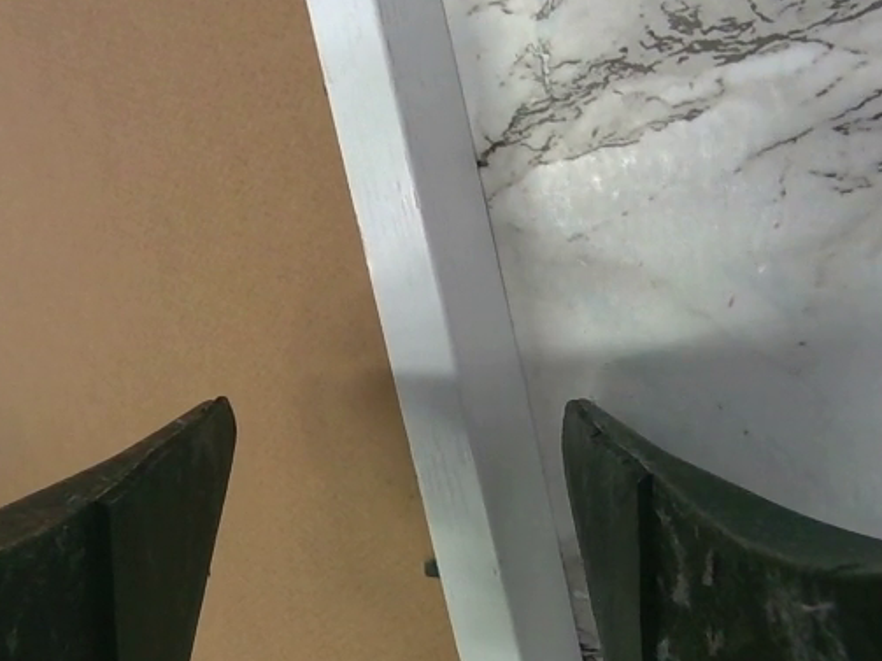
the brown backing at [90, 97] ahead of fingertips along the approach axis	10.9 cm.
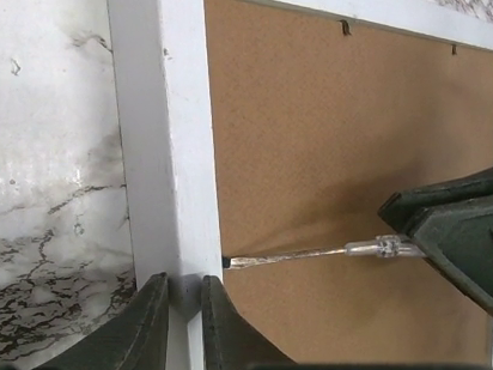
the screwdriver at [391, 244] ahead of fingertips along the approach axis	3.5 cm.
